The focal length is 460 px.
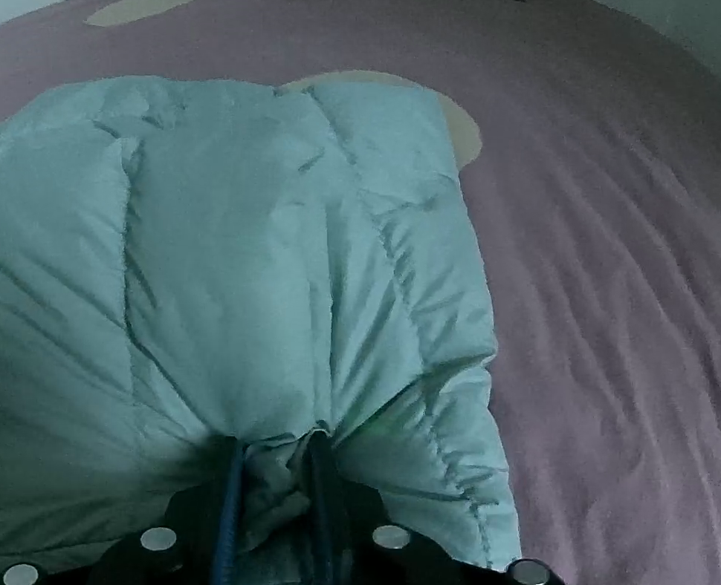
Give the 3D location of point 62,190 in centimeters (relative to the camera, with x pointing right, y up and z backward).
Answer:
(-10.2, 3.9, -13.2)

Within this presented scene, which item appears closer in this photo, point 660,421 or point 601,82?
point 660,421

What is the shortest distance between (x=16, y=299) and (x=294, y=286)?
0.284ft

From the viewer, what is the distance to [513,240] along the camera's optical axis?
0.16 m

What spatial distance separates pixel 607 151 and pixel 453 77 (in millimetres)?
96

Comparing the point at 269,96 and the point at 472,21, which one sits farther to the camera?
the point at 472,21

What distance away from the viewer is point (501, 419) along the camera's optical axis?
0.12 metres

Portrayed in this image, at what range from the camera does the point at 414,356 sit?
4.68 inches

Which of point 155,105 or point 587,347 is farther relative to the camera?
point 155,105

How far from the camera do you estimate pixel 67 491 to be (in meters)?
0.09

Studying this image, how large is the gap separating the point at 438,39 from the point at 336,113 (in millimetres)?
166

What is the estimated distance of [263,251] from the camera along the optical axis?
123mm

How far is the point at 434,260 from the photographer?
0.14m

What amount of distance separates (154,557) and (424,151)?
0.16 meters

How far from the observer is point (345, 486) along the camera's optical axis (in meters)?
0.08

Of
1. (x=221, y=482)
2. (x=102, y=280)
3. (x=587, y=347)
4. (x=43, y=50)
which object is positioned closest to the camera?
(x=221, y=482)

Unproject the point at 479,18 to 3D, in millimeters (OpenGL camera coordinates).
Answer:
(112, 234, -331)

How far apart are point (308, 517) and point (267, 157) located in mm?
113

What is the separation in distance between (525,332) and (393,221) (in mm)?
54

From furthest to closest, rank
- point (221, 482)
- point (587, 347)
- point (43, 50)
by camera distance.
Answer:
point (43, 50)
point (587, 347)
point (221, 482)

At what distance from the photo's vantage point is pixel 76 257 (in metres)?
0.12

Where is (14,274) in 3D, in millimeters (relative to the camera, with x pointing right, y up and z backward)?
(-108, 9, -114)

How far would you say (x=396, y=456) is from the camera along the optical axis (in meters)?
0.10
